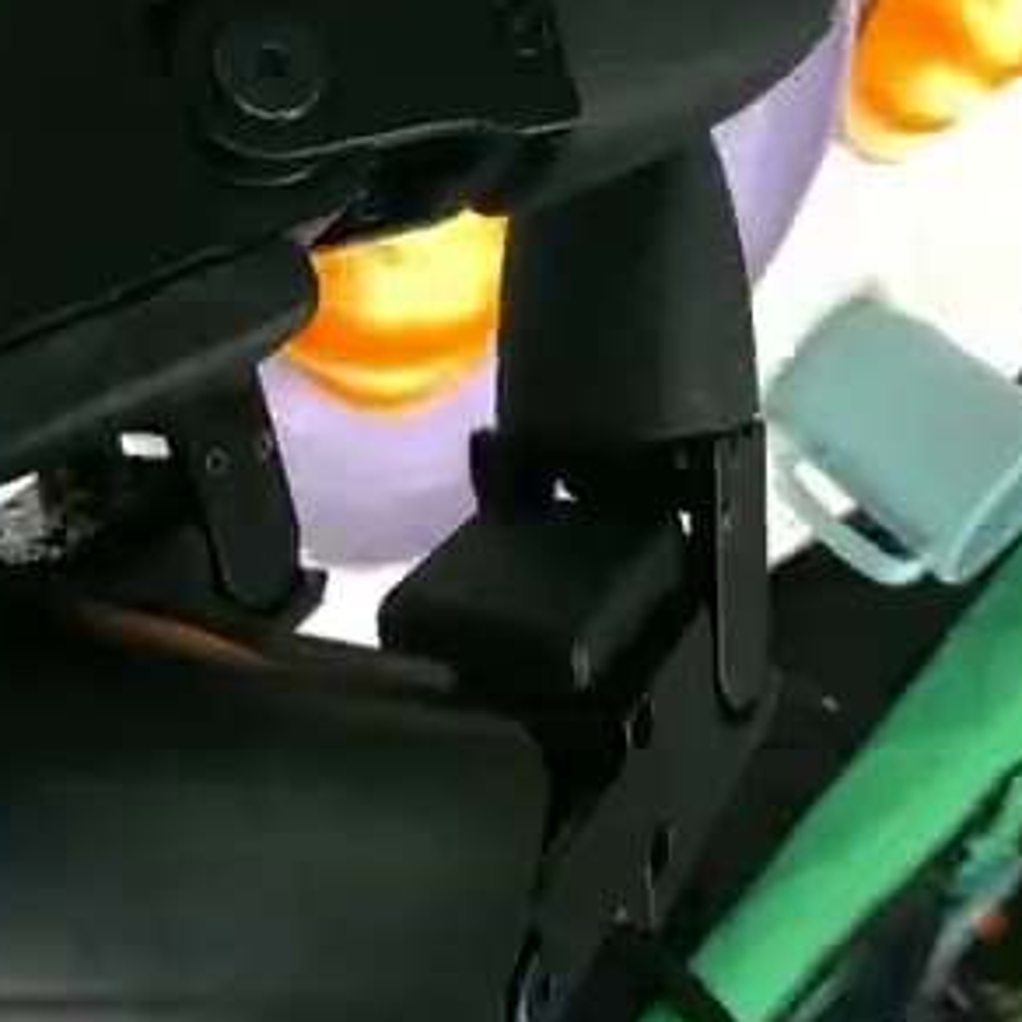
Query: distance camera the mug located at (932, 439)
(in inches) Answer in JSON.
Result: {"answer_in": 20.3}
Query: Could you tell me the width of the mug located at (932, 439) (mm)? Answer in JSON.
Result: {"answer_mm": 114}
